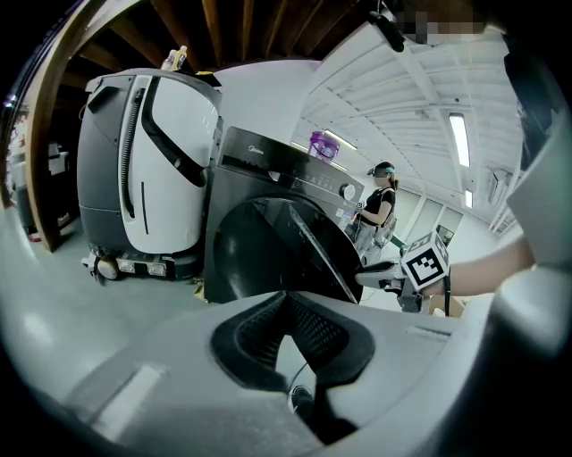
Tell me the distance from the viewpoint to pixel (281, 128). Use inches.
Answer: about 60 in
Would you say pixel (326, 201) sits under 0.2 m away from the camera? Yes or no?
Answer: no
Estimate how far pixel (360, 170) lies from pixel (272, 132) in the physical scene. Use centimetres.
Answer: about 541 cm
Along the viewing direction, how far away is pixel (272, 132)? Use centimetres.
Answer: about 153 cm
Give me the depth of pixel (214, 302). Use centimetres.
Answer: about 65 cm
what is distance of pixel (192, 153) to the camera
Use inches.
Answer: about 18 in
